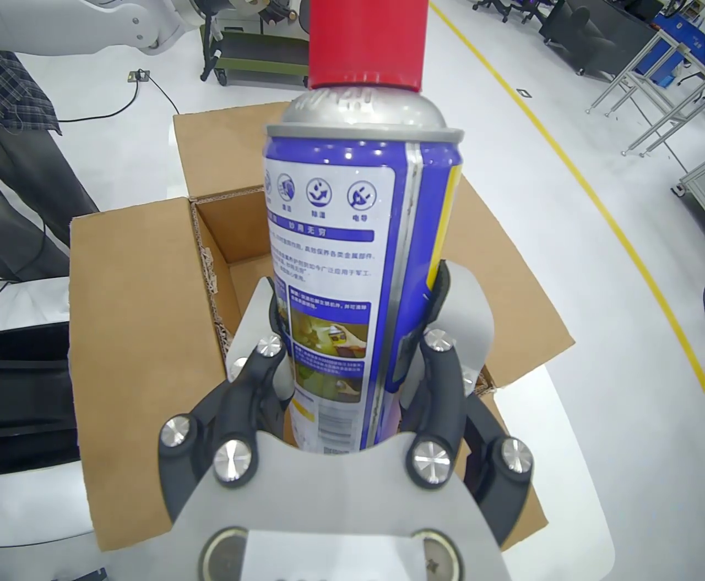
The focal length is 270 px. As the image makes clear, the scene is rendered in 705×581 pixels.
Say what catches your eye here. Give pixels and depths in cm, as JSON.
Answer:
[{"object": "box", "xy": [137, 297], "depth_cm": 23.9}, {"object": "spray can", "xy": [353, 247], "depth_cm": 7.6}]

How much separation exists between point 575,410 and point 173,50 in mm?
2895

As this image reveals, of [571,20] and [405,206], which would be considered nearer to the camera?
[405,206]

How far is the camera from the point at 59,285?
599mm

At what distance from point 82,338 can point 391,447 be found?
0.925ft

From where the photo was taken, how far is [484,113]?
191.3 centimetres

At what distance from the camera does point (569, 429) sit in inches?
16.01

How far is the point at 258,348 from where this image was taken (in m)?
0.089

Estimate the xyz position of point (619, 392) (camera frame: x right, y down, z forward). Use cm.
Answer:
(134.8, 52.6, 115.4)

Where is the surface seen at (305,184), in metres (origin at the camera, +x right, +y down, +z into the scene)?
(-0.010, -0.026, 0.071)

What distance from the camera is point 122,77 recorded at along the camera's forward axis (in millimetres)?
1334

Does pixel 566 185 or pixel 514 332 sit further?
pixel 566 185

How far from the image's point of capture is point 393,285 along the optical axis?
0.273 feet

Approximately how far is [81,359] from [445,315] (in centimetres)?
28.6

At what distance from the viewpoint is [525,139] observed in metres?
1.864

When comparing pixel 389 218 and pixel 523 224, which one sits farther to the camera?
pixel 523 224

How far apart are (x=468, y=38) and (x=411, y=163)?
359.3 centimetres

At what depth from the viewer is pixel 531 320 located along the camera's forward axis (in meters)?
0.285
